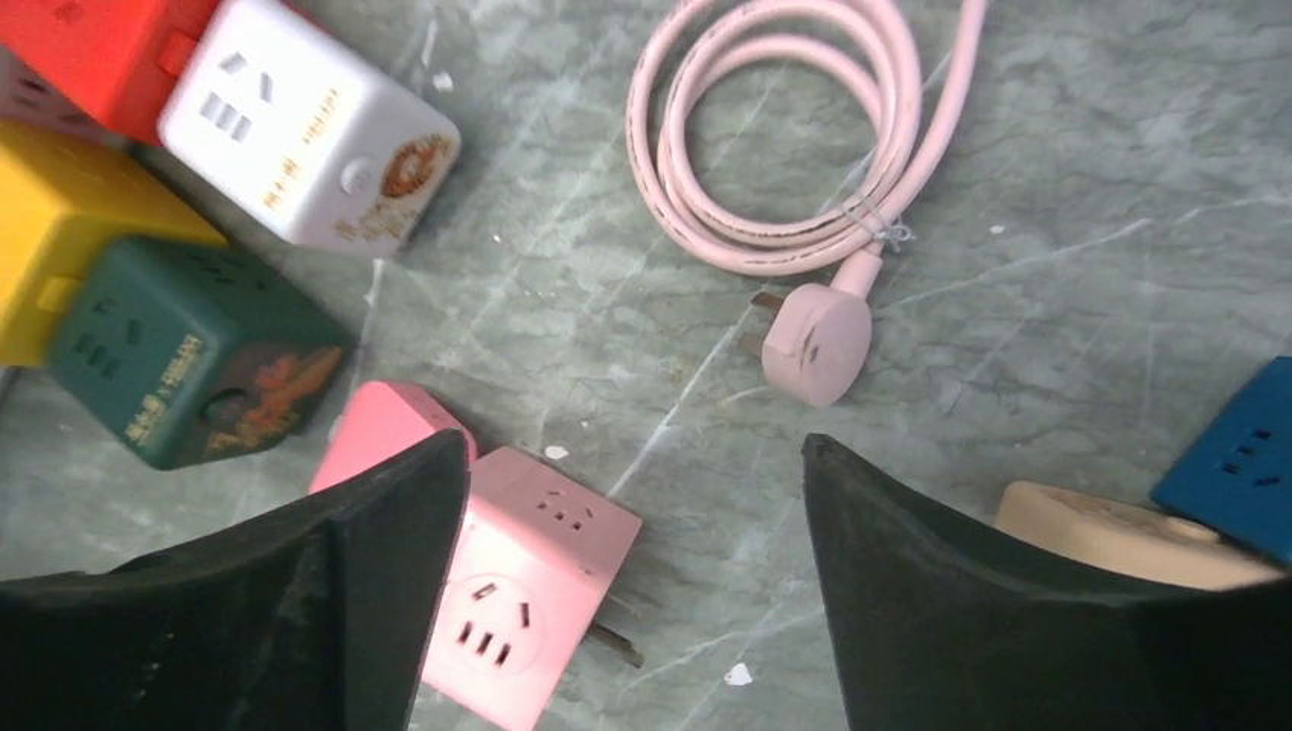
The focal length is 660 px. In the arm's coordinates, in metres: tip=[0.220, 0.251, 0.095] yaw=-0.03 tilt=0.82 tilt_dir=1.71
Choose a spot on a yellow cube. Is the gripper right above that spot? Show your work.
Yellow cube: at (83, 194)
Going straight down, the gripper lands at: (686, 399)
Offset right in the image ≈ -0.182 m
Offset up in the image ≈ 0.068 m
Image right, in the arm's axes = (cos(yaw), sin(yaw)) = (cos(-0.03), sin(-0.03)) = (1.000, -0.030)
Image up, in the arm's axes = (-sin(yaw), cos(yaw)) = (0.030, 1.000)
Move = offset right × image right + offset up × image up = -0.182 × (1.000, -0.030) + 0.068 × (0.030, 1.000) = (-0.180, 0.073) m
Target = tip + move = (0.220, 0.251) + (-0.180, 0.073) = (0.040, 0.324) m
Length of the move = √((-0.180)² + 0.073²) = 0.194 m
Lined up (within 0.02 m)? 0.194 ≥ 0.02, so no
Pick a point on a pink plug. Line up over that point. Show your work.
Pink plug: at (814, 349)
Going straight down, the gripper lands at: (686, 399)
Offset right in the image ≈ 0.042 m
Offset up in the image ≈ 0.020 m
Image right, in the arm's axes = (cos(yaw), sin(yaw)) = (cos(-0.03), sin(-0.03)) = (1.000, -0.030)
Image up, in the arm's axes = (-sin(yaw), cos(yaw)) = (0.030, 1.000)
Move = offset right × image right + offset up × image up = 0.042 × (1.000, -0.030) + 0.020 × (0.030, 1.000) = (0.043, 0.019) m
Target = tip + move = (0.220, 0.251) + (0.043, 0.019) = (0.263, 0.270) m
Length of the move = √(0.043² + 0.019²) = 0.047 m
Lined up to begin with (within 0.02 m)? 0.047 ≥ 0.02, so no
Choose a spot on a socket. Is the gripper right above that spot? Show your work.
Socket: at (1227, 483)
Going straight down, the gripper lands at: (686, 399)
Offset right in the image ≈ 0.162 m
Offset up in the image ≈ -0.018 m
Image right, in the arm's axes = (cos(yaw), sin(yaw)) = (cos(-0.03), sin(-0.03)) = (1.000, -0.030)
Image up, in the arm's axes = (-sin(yaw), cos(yaw)) = (0.030, 1.000)
Move = offset right × image right + offset up × image up = 0.162 × (1.000, -0.030) + (-0.018) × (0.030, 1.000) = (0.161, -0.023) m
Target = tip + move = (0.220, 0.251) + (0.161, -0.023) = (0.381, 0.228) m
Length of the move = √(0.161² + (-0.023)²) = 0.163 m
Lined up (within 0.02 m)? 0.163 ≥ 0.02, so no
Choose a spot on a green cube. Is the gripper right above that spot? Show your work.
Green cube: at (200, 351)
Going straight down, the gripper lands at: (686, 399)
Offset right in the image ≈ -0.139 m
Offset up in the image ≈ 0.019 m
Image right, in the arm's axes = (cos(yaw), sin(yaw)) = (cos(-0.03), sin(-0.03)) = (1.000, -0.030)
Image up, in the arm's axes = (-sin(yaw), cos(yaw)) = (0.030, 1.000)
Move = offset right × image right + offset up × image up = -0.139 × (1.000, -0.030) + 0.019 × (0.030, 1.000) = (-0.138, 0.023) m
Target = tip + move = (0.220, 0.251) + (-0.138, 0.023) = (0.082, 0.274) m
Length of the move = √((-0.138)² + 0.023²) = 0.140 m
Lined up (within 0.02 m)? 0.140 ≥ 0.02, so no
